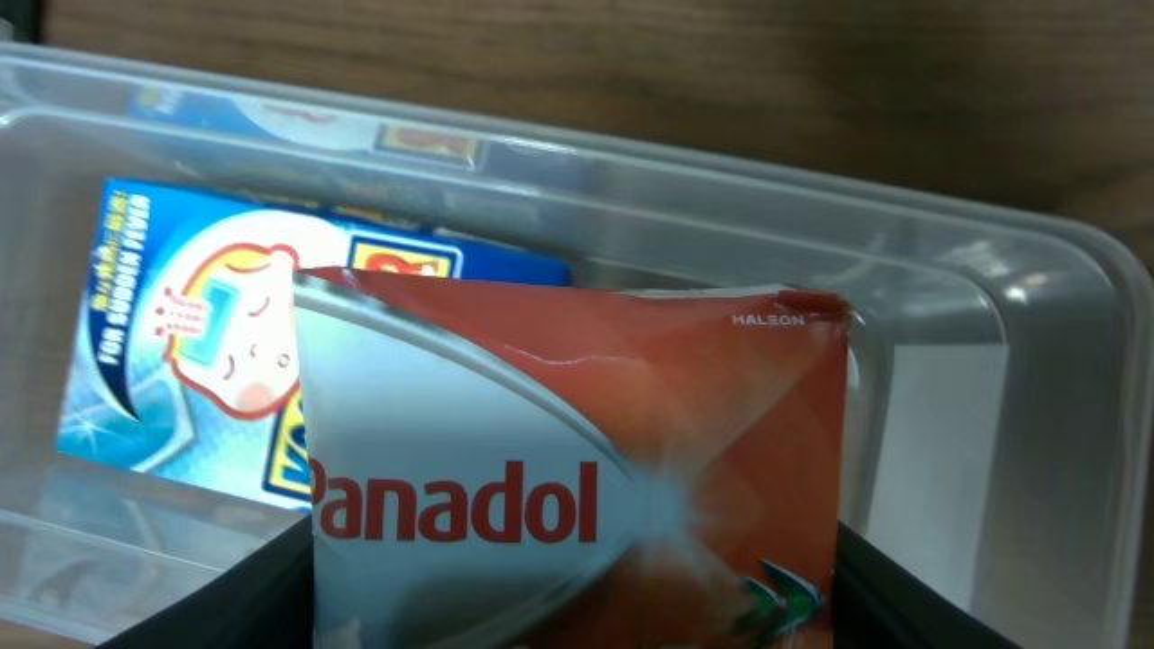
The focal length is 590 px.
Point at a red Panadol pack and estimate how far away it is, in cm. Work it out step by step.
Location: (574, 440)
Opposite edges: (311, 458), (839, 458)
Size in pixels = 839 - 311 = 528 px
Actual size ≈ 6.2 cm
Distance from the camera = focal length × actual size / size in pixels = 590 × 6.2 / 528 = 6.9 cm
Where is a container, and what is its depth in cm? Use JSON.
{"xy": [1048, 469], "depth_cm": 20.5}
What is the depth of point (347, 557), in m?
0.07
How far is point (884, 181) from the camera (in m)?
0.22
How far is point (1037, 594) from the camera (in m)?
0.20
